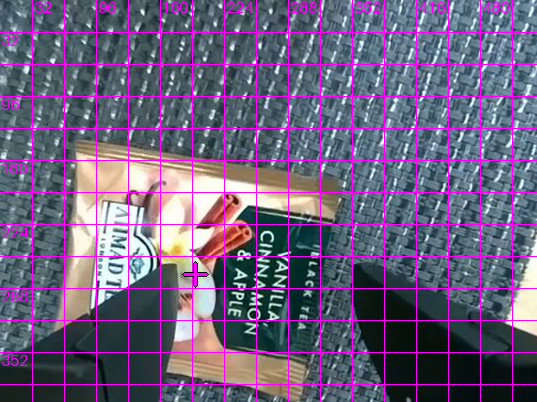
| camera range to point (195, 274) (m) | 0.116 |
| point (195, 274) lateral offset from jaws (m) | left 0.022 |
